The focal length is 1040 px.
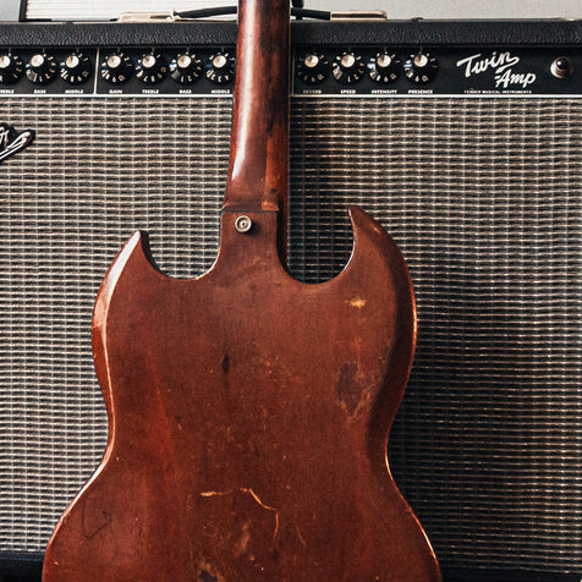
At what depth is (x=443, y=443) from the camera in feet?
3.81

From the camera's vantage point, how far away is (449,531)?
1.18m

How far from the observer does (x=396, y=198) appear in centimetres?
112

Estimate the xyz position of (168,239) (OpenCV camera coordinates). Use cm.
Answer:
(-13, -6, 113)

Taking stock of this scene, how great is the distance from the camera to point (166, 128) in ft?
3.65

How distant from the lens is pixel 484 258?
113 centimetres

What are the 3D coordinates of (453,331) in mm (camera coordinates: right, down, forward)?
(172, 42, 1141)

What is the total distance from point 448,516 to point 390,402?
217mm

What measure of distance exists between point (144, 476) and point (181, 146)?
35cm

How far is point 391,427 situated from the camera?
1.14 meters

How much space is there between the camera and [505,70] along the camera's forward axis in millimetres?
1097

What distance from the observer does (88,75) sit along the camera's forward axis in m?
1.11

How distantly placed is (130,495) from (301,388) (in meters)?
0.20

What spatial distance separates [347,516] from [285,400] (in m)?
0.12

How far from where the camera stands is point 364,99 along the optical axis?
110 centimetres

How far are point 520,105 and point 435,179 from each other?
0.12 m

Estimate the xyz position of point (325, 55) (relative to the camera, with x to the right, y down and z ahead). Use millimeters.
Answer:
(38, -252, 1100)

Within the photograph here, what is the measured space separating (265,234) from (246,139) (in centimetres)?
10
